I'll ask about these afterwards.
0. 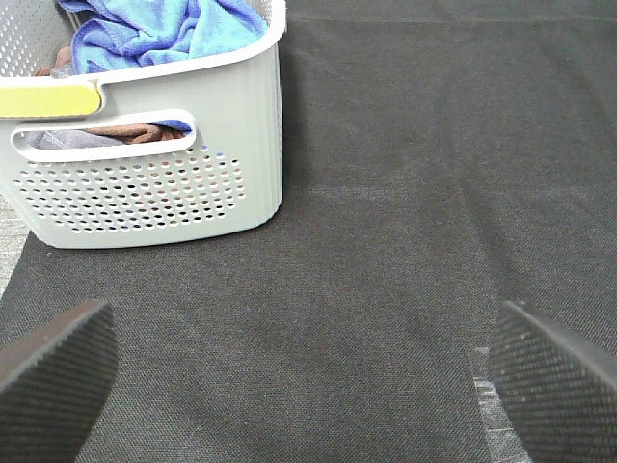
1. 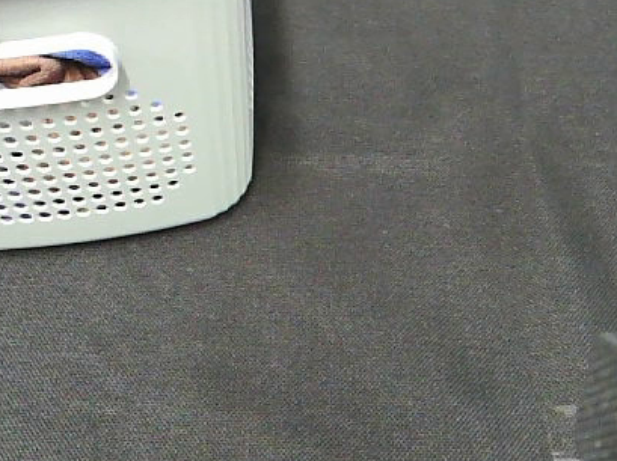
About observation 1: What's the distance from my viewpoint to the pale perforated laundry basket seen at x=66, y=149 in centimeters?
Approximately 37.2 cm.
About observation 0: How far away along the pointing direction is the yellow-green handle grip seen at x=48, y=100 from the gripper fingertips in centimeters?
Approximately 19.4 cm.
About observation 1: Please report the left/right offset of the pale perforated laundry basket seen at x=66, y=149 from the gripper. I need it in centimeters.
Left: 10.8 cm.
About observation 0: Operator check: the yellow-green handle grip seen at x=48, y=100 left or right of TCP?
Left.
